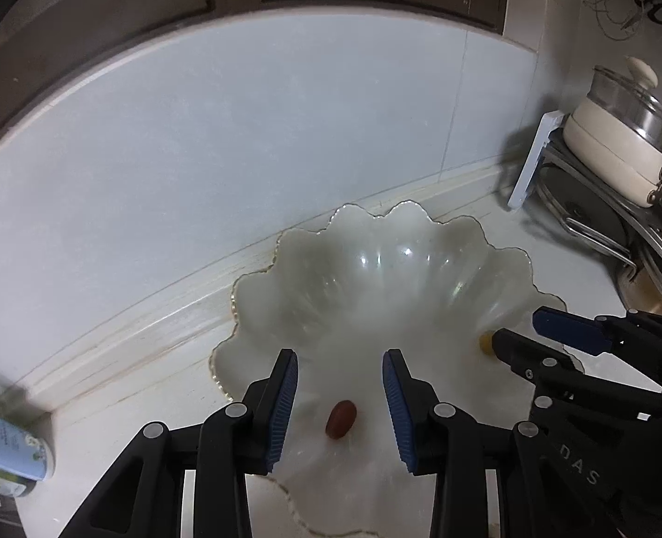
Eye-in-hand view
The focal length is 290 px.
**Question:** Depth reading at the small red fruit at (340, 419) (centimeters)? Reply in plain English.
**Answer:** It's about 19 centimetres away.

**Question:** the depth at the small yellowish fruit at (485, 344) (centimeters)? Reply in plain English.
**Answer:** The small yellowish fruit at (485, 344) sits about 23 centimetres away.

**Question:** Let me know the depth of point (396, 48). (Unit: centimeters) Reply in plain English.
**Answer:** I'd estimate 18 centimetres.

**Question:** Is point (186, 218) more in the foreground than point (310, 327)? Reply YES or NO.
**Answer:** YES

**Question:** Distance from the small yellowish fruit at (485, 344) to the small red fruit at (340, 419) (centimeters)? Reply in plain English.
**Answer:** About 15 centimetres apart.

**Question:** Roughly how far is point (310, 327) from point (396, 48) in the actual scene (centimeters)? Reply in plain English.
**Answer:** Straight line: 25 centimetres.

